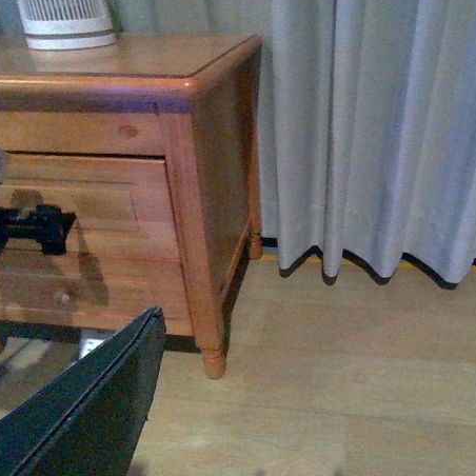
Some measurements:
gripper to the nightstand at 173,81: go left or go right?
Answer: left
